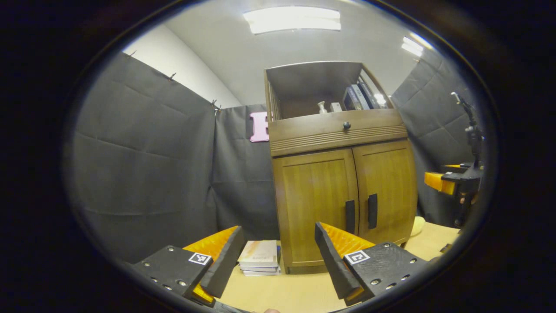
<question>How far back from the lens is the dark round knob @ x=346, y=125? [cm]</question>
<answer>48.7cm</answer>
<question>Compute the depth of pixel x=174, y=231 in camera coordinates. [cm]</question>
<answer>54.4cm</answer>
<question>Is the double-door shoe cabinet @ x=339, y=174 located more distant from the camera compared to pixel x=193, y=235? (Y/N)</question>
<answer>N</answer>
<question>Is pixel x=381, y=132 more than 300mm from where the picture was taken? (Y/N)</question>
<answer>Y</answer>
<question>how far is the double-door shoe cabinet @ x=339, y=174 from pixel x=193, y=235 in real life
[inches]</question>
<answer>36.7in</answer>
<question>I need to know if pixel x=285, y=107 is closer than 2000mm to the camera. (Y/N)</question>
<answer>Y</answer>
